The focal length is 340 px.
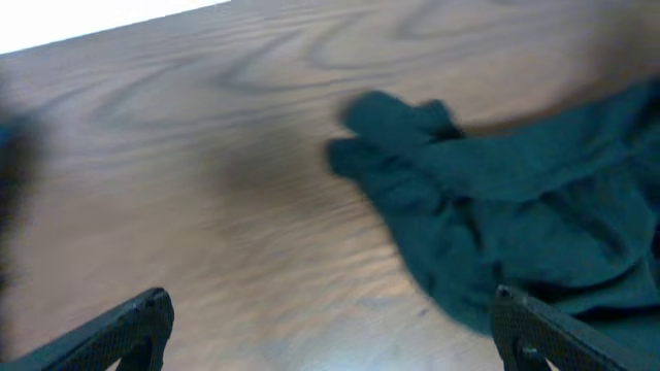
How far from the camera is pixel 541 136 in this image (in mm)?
334

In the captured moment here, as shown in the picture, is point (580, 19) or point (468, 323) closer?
point (468, 323)

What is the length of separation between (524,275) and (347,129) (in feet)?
0.666

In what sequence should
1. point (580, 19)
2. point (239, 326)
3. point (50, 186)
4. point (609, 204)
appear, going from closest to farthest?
point (239, 326), point (50, 186), point (609, 204), point (580, 19)

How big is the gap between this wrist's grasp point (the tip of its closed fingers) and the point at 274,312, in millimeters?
187

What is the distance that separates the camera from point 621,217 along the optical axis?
30.5 cm

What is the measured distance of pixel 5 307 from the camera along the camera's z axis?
0.821 ft

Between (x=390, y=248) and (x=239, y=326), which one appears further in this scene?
(x=390, y=248)

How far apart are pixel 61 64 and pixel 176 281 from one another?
248 millimetres

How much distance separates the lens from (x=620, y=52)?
1.266ft

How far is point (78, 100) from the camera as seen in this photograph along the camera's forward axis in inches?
12.29

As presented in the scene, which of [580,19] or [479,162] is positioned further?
[580,19]

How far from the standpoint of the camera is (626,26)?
1.312 ft

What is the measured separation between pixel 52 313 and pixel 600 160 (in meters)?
0.499

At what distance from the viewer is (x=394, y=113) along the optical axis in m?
0.320

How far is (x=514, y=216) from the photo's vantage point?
30.1 cm

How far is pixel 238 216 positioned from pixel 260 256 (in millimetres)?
39

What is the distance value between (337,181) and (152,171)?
16.5cm

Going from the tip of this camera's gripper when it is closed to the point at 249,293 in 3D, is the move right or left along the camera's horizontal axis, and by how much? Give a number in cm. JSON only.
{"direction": "left", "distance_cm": 6.6}

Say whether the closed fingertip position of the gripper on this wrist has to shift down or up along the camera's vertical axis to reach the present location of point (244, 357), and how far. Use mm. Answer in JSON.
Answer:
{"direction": "down", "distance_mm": 96}

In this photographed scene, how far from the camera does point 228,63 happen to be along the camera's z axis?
33.9 centimetres

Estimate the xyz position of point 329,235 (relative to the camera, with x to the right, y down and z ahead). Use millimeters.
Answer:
(-3, 42, 288)

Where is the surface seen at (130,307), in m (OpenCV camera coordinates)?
(-0.047, 0.028, 0.078)

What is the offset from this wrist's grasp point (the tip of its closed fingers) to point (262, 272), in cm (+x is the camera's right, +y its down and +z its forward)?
(-5.7, 3.7, 17.8)

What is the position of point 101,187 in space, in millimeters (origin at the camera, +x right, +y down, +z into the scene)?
(-200, 1, 287)

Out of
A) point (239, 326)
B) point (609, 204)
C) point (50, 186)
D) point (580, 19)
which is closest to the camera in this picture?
point (239, 326)

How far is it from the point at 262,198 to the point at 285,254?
0.053 m
